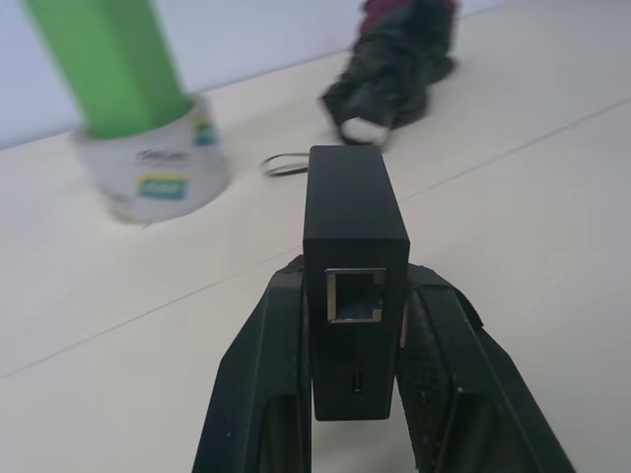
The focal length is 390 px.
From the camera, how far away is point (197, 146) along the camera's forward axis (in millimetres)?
268

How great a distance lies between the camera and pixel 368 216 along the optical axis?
0.257 feet

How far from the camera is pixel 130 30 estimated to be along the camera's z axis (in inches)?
9.22

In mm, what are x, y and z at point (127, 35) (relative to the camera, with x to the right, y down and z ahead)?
(-114, -123, 233)

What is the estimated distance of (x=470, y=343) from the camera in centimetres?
6.4

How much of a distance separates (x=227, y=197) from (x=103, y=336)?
12.6cm

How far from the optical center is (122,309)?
206mm

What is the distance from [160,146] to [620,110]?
336mm

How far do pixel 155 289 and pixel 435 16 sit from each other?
35.2cm

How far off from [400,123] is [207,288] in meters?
0.222

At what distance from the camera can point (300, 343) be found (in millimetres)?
64

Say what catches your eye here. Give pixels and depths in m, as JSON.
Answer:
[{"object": "small black box", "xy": [349, 212], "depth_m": 0.080}]

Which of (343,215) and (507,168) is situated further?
(507,168)

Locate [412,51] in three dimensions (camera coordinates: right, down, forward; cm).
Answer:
(8.6, -16.6, 34.2)

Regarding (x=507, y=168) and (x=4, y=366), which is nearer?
(x=4, y=366)

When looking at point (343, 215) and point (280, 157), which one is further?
point (280, 157)

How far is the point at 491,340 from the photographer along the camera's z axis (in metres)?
0.067

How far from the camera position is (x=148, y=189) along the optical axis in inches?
10.32
